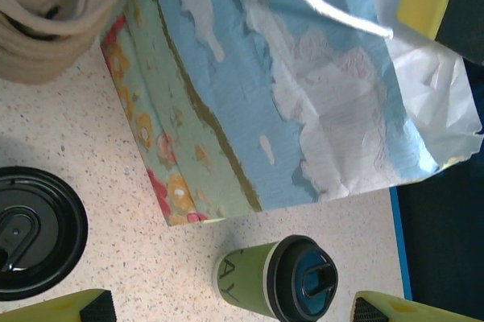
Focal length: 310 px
Along the image's vertical axis, the black lid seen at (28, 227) is displaced from the cup in this direction: up.
The cup lies, in relation to the black lid, on the right side of it in the image.
